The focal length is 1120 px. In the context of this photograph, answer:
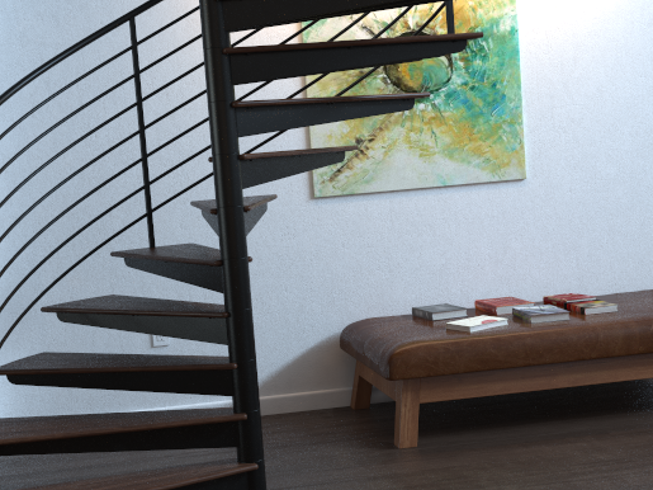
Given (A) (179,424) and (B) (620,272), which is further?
(B) (620,272)

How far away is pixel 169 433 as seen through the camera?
4.02 m

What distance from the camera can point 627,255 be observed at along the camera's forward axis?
5985mm

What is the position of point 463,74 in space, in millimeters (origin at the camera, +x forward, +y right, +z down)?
(5723, 674, -847)

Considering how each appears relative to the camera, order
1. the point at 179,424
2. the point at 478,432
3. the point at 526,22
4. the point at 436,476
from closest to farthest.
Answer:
the point at 179,424 → the point at 436,476 → the point at 478,432 → the point at 526,22

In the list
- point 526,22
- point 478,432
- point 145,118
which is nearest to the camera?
point 478,432

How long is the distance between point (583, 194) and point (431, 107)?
0.92 meters

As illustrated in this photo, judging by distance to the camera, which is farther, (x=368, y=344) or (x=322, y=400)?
(x=322, y=400)

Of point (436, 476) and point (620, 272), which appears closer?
point (436, 476)

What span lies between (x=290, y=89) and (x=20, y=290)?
1641 mm

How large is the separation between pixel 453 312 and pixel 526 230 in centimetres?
73

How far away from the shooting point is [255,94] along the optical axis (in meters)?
5.51

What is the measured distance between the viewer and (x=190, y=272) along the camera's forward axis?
430 centimetres

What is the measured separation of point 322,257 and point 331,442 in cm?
103

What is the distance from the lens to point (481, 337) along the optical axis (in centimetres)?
492

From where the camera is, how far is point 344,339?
5539 millimetres

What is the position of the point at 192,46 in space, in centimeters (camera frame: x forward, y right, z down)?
(543, -65, -96)

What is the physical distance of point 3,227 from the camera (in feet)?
17.3

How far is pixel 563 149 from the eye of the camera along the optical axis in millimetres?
5873

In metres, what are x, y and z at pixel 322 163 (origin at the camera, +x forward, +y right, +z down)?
(4.66, -0.02, -0.34)

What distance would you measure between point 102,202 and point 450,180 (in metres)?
1.74

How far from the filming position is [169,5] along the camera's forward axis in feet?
17.7

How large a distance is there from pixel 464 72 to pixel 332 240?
41.7 inches
